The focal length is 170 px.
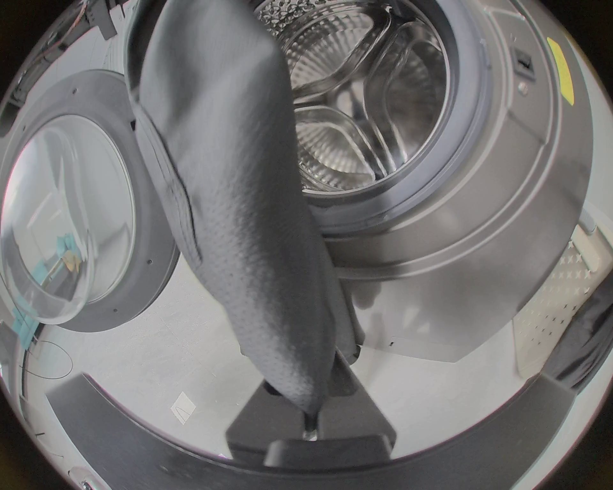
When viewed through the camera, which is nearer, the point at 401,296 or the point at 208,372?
the point at 401,296

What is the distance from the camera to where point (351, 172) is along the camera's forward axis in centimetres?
41.7

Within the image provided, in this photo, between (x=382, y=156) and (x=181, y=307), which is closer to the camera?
(x=382, y=156)

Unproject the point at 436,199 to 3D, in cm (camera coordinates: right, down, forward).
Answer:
(10.4, -3.6, 10.9)

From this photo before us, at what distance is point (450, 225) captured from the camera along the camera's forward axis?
114mm

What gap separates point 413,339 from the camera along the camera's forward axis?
23.3 cm

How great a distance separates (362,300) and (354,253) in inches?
3.29

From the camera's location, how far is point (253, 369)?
13.17 inches

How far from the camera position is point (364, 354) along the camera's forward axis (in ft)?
1.056

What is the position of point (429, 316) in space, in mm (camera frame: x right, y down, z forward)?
(166, 98, 183)

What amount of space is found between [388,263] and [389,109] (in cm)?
33.9

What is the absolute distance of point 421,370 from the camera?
0.256m

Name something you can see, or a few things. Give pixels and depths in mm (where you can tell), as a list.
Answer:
- drum [345,115]: 316 mm
- cloth [243,222]

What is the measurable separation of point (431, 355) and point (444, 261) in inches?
10.66

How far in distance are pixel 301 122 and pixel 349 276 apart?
41.4 centimetres

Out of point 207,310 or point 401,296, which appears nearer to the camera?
point 401,296

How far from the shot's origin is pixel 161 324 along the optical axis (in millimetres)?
464

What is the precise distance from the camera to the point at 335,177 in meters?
0.441
